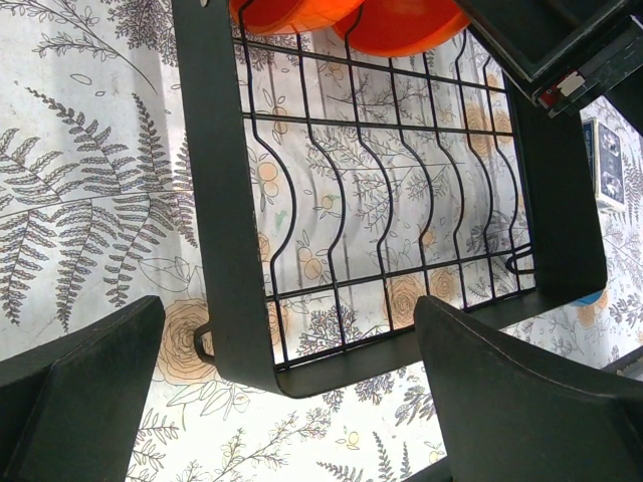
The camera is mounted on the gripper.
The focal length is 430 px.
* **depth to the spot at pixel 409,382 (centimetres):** 28
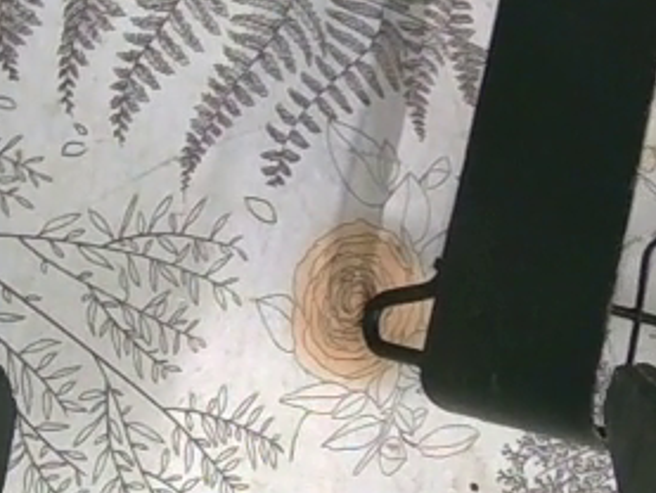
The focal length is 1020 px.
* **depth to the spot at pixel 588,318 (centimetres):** 19
